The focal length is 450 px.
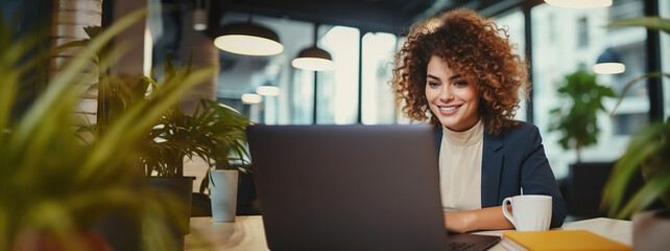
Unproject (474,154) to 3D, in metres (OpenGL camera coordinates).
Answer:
(0.52, -0.11, -1.66)

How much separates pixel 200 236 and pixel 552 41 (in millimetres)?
5411

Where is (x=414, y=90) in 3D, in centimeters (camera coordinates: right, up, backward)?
(35, 15, -196)

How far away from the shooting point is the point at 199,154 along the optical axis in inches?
40.1

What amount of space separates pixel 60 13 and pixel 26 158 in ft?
4.20

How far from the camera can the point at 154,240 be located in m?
0.34

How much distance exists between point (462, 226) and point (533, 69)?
436cm

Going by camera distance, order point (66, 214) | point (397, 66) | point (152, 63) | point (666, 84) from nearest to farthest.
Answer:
1. point (66, 214)
2. point (397, 66)
3. point (666, 84)
4. point (152, 63)

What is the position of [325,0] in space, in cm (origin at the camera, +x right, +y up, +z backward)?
(-14, 171, -611)

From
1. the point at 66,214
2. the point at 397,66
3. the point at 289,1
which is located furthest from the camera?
the point at 289,1

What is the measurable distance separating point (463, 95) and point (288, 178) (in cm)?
107

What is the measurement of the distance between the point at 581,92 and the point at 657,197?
4.93m

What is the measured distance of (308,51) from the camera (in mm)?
4172

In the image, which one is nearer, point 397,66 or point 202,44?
point 397,66

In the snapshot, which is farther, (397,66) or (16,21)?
(397,66)

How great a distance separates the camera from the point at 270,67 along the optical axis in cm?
963

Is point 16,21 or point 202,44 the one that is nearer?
point 16,21

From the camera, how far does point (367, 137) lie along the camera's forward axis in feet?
2.18

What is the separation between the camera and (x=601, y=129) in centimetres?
484

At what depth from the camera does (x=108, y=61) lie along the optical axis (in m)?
0.40

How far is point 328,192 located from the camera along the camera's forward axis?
697 mm

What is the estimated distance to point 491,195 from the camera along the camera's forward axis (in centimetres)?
157

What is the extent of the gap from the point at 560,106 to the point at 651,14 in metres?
1.32
